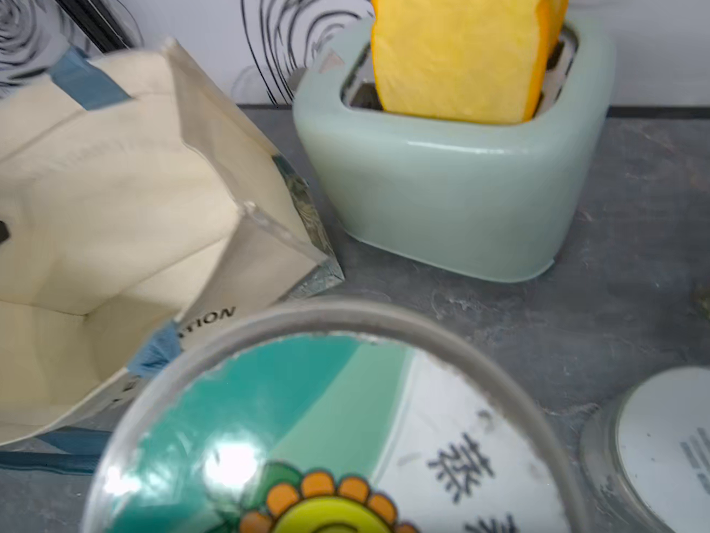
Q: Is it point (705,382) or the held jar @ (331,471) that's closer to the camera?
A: held jar @ (331,471)
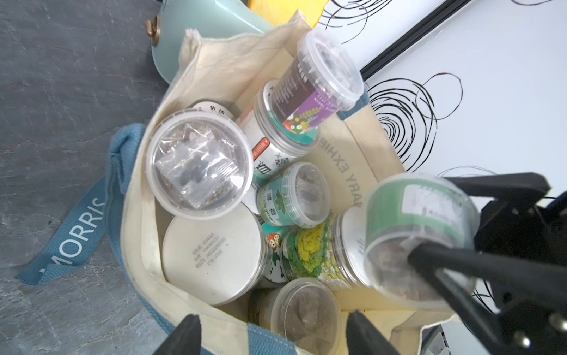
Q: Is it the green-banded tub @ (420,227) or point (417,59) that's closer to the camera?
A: green-banded tub @ (420,227)
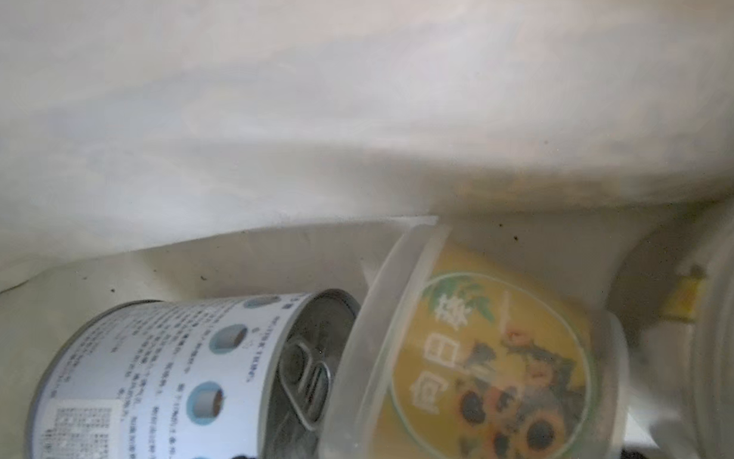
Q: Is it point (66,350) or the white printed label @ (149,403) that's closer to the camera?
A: white printed label @ (149,403)
